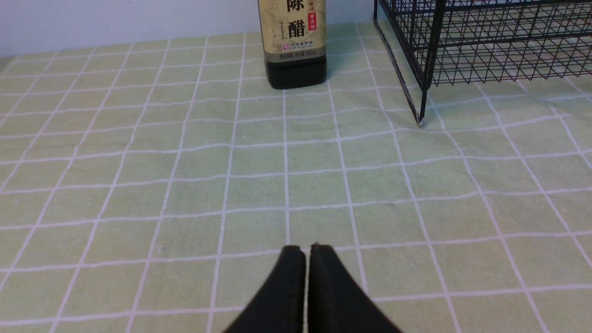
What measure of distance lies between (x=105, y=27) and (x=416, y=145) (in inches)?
17.62

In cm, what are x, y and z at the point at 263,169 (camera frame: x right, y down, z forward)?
(-3.1, -0.2, 37.2)

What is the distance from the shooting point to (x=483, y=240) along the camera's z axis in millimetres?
302

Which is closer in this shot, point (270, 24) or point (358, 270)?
point (358, 270)

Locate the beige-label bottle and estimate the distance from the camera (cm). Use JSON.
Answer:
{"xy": [294, 44], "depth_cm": 42.7}

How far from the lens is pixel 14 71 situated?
21.36 inches

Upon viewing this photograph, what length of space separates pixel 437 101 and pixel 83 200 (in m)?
0.351

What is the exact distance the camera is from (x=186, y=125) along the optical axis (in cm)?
42.9

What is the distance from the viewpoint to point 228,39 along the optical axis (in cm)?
57.0

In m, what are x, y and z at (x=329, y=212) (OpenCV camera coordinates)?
(0.025, 0.032, 0.329)

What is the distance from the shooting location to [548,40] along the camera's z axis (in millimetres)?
515

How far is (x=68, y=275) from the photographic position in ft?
0.974

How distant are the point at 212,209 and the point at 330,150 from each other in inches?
4.79

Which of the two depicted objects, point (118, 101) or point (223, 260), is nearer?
point (223, 260)

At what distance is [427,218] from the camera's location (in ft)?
1.050

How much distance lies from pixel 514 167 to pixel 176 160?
29.8 cm

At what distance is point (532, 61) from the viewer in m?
0.483

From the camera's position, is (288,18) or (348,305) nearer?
(348,305)
